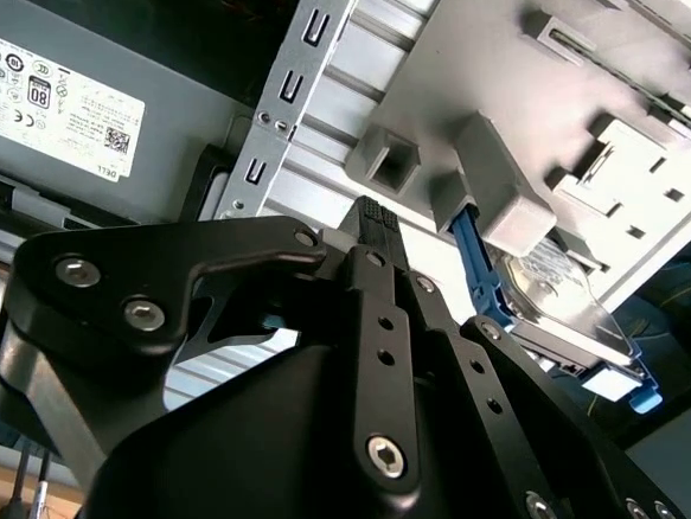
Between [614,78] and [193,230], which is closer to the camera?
[193,230]

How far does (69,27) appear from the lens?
176mm

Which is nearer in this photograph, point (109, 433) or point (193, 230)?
point (109, 433)

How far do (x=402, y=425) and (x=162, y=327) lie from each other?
0.039m

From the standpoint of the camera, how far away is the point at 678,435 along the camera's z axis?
66.81 inches

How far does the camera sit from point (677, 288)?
4.615ft

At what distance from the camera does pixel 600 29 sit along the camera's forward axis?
304mm

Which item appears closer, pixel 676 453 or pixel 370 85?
pixel 370 85

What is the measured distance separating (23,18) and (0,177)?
0.237ft

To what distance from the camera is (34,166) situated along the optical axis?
20.9 cm

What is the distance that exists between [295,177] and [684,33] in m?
0.281

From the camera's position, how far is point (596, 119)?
0.337 m

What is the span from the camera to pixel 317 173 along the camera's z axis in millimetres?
377

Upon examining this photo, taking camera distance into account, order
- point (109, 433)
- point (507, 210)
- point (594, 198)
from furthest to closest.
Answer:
1. point (594, 198)
2. point (507, 210)
3. point (109, 433)

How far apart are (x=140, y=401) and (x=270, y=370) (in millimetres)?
21

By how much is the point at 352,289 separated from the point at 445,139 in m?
0.274

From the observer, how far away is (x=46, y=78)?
0.614ft

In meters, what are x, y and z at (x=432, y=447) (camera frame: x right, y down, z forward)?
(0.015, 0.032, 0.079)

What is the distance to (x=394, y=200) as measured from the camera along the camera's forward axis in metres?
0.381

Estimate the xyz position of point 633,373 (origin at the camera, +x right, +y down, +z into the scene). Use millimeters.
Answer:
(165, 66, 269)

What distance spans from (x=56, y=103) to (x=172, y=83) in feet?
0.172

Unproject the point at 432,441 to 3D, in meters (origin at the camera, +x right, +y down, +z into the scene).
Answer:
(0.015, 0.031, 0.080)

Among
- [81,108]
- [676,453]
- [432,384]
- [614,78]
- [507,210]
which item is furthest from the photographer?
[676,453]
